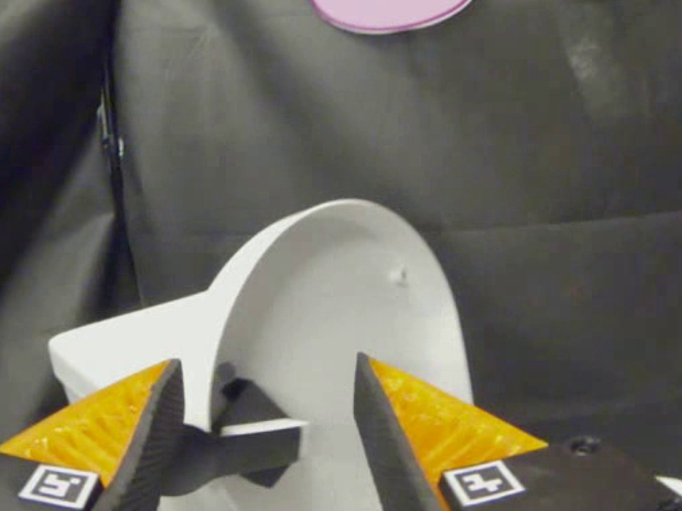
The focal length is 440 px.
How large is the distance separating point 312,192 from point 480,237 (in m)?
0.255

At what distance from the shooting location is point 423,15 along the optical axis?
516mm

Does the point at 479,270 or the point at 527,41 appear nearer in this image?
the point at 527,41

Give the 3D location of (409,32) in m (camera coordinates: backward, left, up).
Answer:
(-0.534, -0.107, 0.347)

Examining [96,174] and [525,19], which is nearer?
[525,19]

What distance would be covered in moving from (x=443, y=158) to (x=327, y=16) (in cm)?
29.1

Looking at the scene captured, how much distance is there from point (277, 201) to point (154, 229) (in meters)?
0.230

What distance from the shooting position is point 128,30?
60.4cm

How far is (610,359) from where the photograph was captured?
59.8cm

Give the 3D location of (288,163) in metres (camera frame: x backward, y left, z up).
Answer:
(-0.633, 0.076, 0.155)

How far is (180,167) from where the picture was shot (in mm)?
662

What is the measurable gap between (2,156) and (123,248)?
0.896 ft

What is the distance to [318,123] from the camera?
0.607 metres

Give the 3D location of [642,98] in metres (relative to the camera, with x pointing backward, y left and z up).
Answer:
(-0.475, -0.437, 0.224)

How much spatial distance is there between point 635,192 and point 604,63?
21.0 centimetres

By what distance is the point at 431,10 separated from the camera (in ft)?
1.672

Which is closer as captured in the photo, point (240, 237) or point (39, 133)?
point (39, 133)

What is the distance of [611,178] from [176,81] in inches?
27.16

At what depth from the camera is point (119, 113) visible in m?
0.644

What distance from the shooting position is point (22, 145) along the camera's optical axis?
46.9cm

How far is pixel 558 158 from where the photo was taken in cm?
54.4
